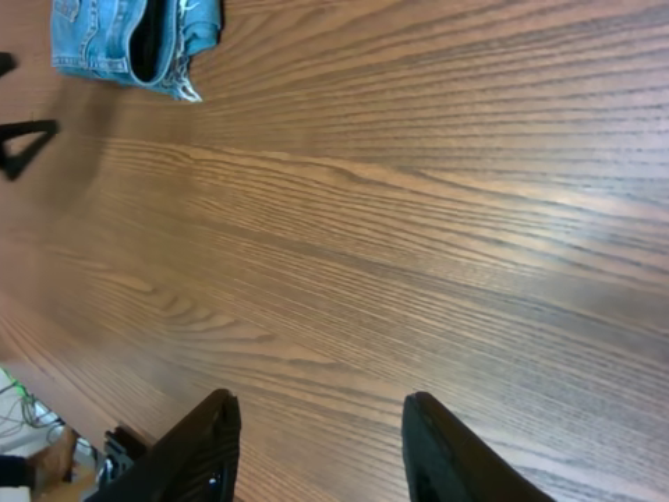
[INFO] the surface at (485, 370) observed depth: 31.1 cm.
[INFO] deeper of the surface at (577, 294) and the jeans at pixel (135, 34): The jeans at pixel (135, 34).
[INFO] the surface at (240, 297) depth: 43.7 cm.
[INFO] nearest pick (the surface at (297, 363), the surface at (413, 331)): The surface at (413, 331).
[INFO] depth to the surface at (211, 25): 41.3 cm.
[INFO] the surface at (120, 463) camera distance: 53.4 cm.
